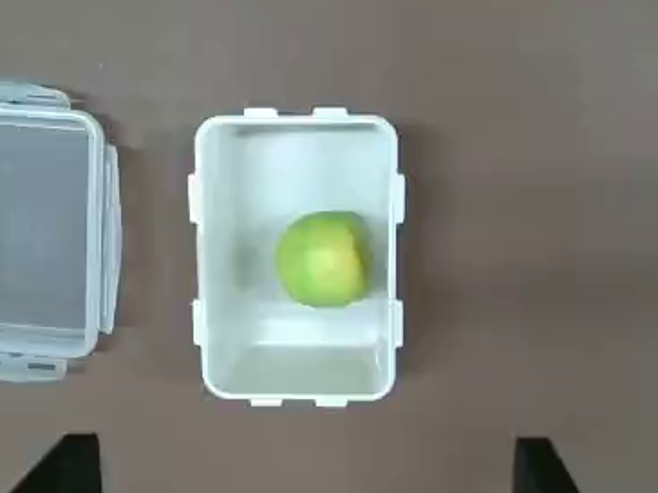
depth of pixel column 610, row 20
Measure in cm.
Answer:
58.8 centimetres
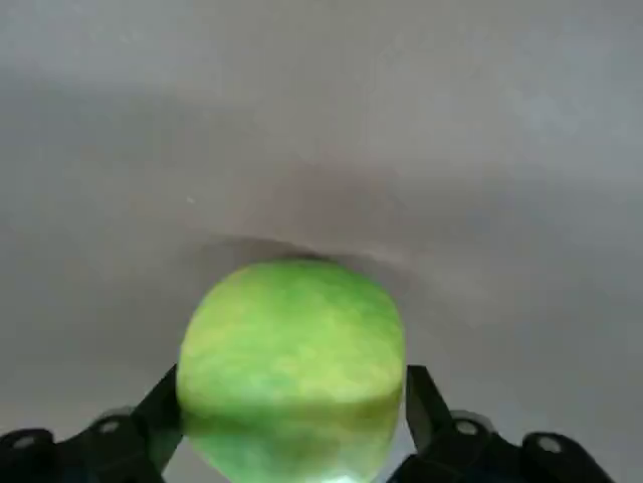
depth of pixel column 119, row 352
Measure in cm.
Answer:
17.5 centimetres
